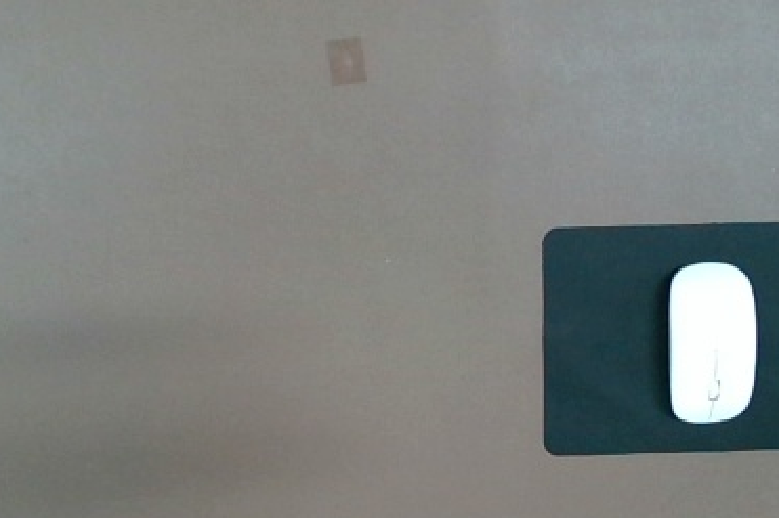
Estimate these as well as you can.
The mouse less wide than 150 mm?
yes
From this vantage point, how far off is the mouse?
558 mm
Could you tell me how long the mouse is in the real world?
112 mm
